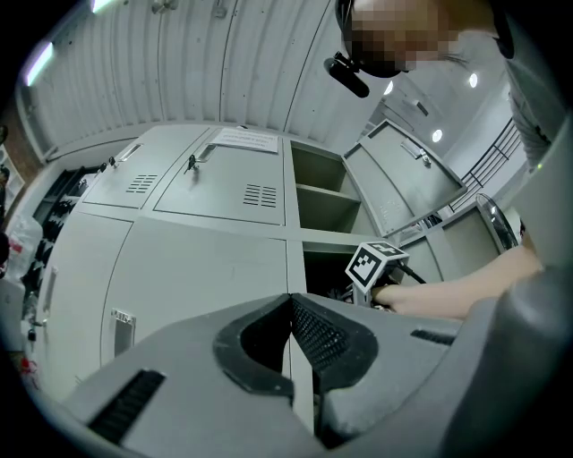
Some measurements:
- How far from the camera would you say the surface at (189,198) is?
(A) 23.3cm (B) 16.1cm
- A
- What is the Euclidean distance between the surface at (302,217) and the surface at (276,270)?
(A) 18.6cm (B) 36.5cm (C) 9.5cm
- B
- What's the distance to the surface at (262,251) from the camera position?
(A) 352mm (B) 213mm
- B
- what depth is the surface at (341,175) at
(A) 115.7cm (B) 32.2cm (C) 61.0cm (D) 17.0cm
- C
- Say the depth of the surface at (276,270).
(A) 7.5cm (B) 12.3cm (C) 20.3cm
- C
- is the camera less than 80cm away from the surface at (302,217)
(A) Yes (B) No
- A
